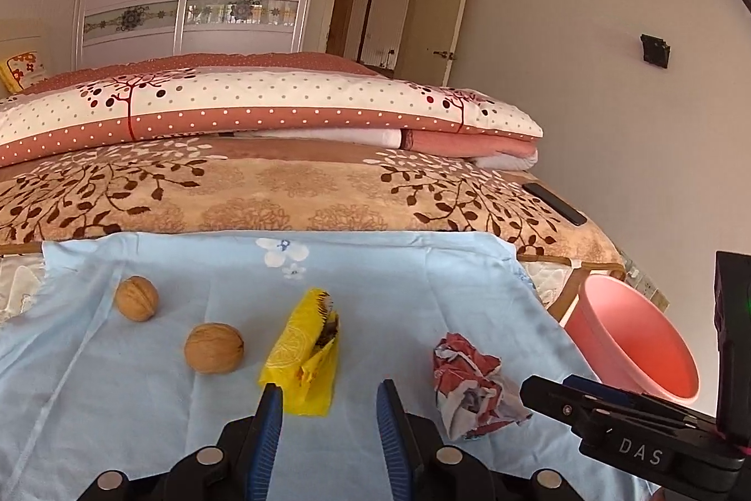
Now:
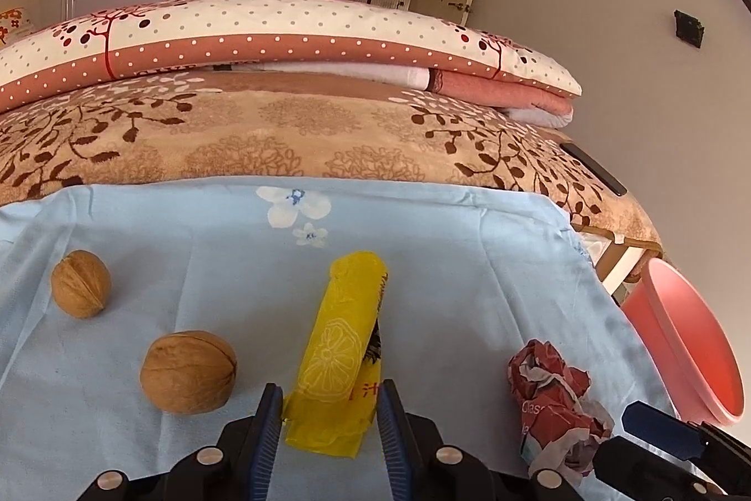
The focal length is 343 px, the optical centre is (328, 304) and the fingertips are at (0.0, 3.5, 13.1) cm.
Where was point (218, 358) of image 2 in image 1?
[235, 337]
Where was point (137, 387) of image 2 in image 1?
[179, 361]
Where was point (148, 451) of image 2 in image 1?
[184, 398]
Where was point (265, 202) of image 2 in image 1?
[262, 249]
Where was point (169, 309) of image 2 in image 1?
[199, 319]
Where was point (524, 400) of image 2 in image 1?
[437, 371]
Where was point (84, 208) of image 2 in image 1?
[132, 248]
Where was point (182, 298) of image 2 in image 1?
[207, 311]
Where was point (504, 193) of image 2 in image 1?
[450, 234]
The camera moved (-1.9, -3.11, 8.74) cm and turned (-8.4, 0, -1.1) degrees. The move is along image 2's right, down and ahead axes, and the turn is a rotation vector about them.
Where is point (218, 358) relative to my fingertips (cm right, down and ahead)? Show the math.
Match in image 1: (235, 337)
Lens distortion: small
Corrected for the turn = (235, 337) rotated by (8.4, 0, 1.1) degrees = (235, 285)
Disparity in y = 285 - 358 = -73 px
Pixels from centre = 285 - 304 = -19 px
Depth = (focal length * move down - pixels from centre * move ahead) / disparity = (343 * (-3.11) - (-19) * 8.74) / (-73) = (-1066.73 - (-166.06)) / (-73) = -900.67 / (-73) = 12.3 cm
Right of the camera ≈ -4.2 cm
Down from the camera ≈ 2.1 cm
Offset = (right, down, depth) - fingertips = (-4.2, 2.1, 12.3) - (0.0, 3.5, 13.1) = (-4.2, -1.4, -0.8) cm
Between the fingers? maybe
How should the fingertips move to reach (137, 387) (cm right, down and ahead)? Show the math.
Match in image 1: (179, 361)
Lens distortion: significant, but it mostly cancels in the depth
Corrected for the turn = (179, 361) rotated by (8.4, 0, 1.1) degrees = (180, 307)
Disparity in y = 307 - 387 = -80 px
Pixels from centre = 307 - 304 = 3 px
Depth = (focal length * move down - pixels from centre * move ahead) / disparity = (343 * (-3.11) - 3 * 8.74) / (-80) = (-1066.73 - 26.22) / (-80) = -1092.95 / (-80) = 13.7 cm
Right of the camera ≈ -8.8 cm
Down from the camera ≈ 3.9 cm
Offset = (right, down, depth) - fingertips = (-8.8, 3.9, 13.7) - (0.0, 3.5, 13.1) = (-8.8, 0.4, 0.6) cm
Between the fingers? no
